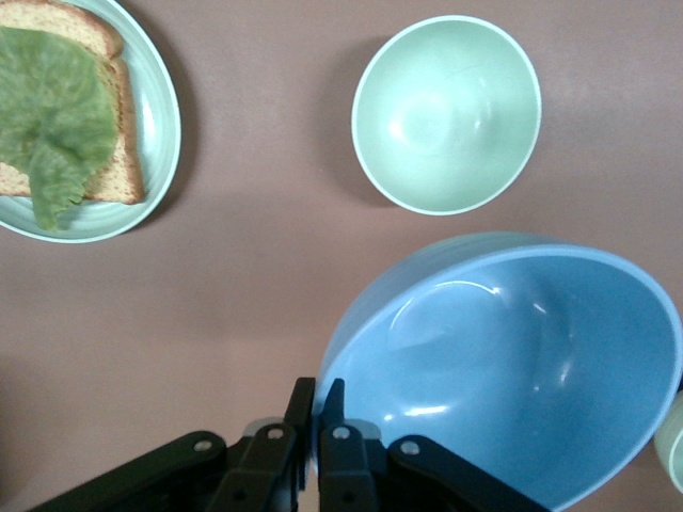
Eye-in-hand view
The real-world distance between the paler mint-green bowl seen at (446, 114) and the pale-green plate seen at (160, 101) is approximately 23 centimetres.
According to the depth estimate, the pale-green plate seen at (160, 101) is 32 centimetres from the camera.
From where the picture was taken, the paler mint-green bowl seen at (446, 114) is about 33 centimetres away.
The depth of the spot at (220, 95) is 33 centimetres.
